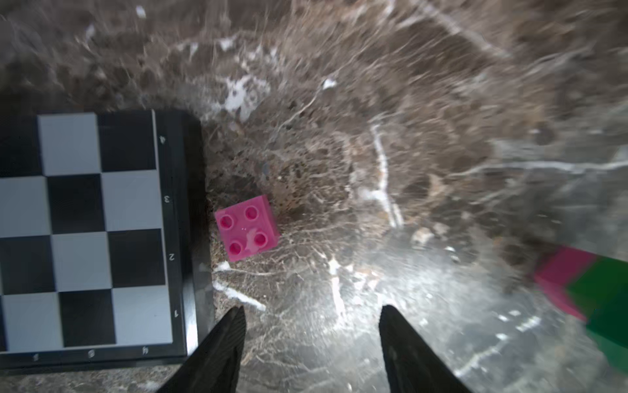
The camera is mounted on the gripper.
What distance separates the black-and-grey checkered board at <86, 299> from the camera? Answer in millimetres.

128 millimetres

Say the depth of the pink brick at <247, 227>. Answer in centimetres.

13.6 centimetres

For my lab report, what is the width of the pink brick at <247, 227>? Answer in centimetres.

3.4 centimetres

